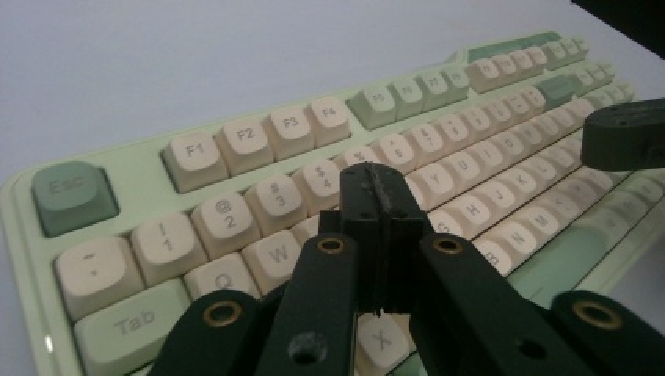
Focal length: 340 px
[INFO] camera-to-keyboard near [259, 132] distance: 12.8 cm
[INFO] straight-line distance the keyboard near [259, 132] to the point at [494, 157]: 11.1 cm
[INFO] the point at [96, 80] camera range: 17.7 cm
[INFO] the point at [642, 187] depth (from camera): 18.0 cm
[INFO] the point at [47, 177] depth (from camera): 9.7 cm
